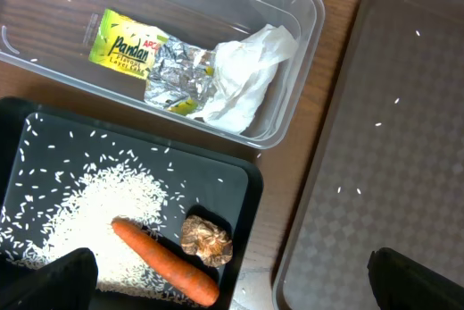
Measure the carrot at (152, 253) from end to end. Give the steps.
Real size: about 13.8 cm
Edge pixels: (111, 222), (216, 300)
Size in the image = sqrt((216 - 111)^2 + (300 - 222)^2) = 131 px
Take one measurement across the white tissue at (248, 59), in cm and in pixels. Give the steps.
Real size: about 11.4 cm
Edge pixels: (208, 123), (270, 25)
Size in the image = sqrt((270 - 208)^2 + (123 - 25)^2) = 116 px
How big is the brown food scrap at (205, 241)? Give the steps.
Real size: about 6.2 cm
Edge pixels: (182, 227), (231, 257)
Size in the image = sqrt((231 - 182)^2 + (257 - 227)^2) = 57 px
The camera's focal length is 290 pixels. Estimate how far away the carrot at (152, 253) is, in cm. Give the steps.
Depth = focal length * real size / size in the image = 290 * 13.8 / 131 = 30.5 cm
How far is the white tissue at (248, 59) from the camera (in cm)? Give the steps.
Depth = focal length * real size / size in the image = 290 * 11.4 / 116 = 28.5 cm
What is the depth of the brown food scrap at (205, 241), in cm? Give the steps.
Depth = focal length * real size / size in the image = 290 * 6.2 / 57 = 31.5 cm
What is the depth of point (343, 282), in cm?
33.7
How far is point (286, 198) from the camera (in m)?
0.330
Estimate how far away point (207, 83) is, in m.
0.293
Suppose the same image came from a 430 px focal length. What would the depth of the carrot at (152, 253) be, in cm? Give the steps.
Depth = focal length * real size / size in the image = 430 * 13.8 / 131 = 45.3 cm
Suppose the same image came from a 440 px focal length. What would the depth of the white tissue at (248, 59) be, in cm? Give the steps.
Depth = focal length * real size / size in the image = 440 * 11.4 / 116 = 43.2 cm
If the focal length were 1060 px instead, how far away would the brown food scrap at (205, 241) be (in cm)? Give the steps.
Depth = focal length * real size / size in the image = 1060 * 6.2 / 57 = 115.3 cm
